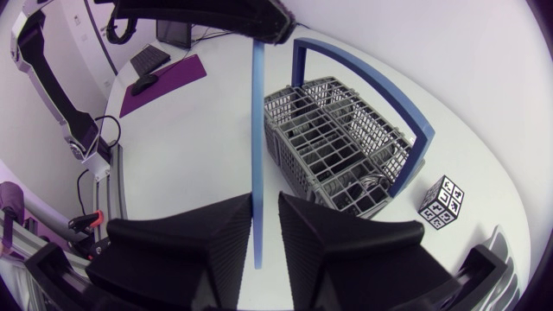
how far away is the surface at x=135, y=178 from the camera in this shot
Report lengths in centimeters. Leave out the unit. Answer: 37.2
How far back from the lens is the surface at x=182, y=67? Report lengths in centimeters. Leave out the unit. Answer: 68.2
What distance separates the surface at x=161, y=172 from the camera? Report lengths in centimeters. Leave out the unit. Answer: 37.6
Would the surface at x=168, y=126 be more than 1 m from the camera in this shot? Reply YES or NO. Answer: NO
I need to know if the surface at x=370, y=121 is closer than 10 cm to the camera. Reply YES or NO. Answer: NO
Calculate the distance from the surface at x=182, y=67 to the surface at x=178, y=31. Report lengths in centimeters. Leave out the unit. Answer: 32.3
